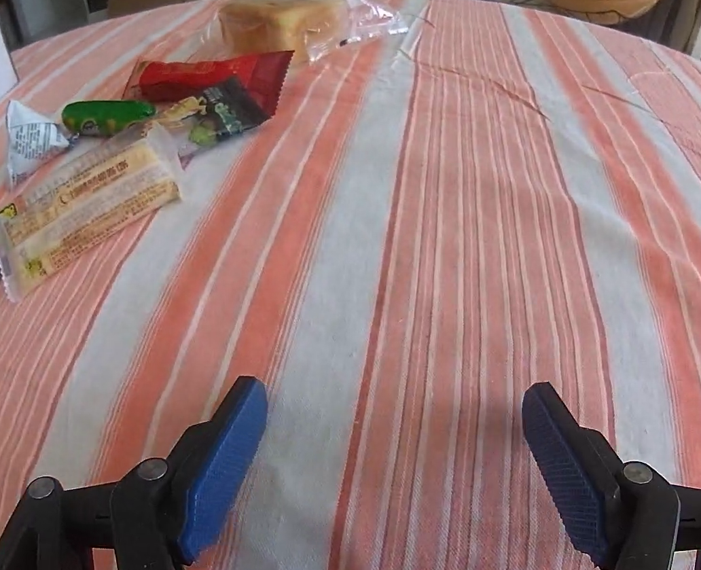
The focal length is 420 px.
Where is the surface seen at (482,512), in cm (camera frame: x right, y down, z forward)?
(3.5, 6.4, 10.0)

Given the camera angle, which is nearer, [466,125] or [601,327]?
[601,327]

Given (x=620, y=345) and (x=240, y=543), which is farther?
(x=620, y=345)

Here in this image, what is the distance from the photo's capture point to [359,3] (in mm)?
239

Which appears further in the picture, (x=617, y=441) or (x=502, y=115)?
(x=502, y=115)

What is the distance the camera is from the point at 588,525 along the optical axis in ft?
0.198

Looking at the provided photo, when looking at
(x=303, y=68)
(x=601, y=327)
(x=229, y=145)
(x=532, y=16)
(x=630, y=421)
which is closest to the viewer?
(x=630, y=421)

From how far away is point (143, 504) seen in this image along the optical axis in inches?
2.46

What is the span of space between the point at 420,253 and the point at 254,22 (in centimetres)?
21.3

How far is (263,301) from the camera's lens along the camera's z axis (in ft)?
0.482

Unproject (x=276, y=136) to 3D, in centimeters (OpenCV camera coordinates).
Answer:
(-4.1, -7.8, 21.1)

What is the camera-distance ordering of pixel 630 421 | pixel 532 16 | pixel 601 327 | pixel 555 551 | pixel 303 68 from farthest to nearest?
pixel 532 16 > pixel 303 68 > pixel 601 327 > pixel 630 421 > pixel 555 551

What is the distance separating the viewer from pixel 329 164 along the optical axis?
19.4cm

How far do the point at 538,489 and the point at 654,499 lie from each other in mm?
52

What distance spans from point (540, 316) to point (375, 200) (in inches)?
3.31

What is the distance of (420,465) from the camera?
110 mm

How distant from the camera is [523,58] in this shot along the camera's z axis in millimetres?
280

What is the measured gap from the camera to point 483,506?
101mm

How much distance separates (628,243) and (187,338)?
0.185 meters

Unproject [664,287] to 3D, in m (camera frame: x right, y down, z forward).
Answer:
(0.132, 0.002, 0.141)

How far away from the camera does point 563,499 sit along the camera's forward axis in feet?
0.247

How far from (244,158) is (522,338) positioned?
155 mm

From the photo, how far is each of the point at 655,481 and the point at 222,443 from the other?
3.59 inches
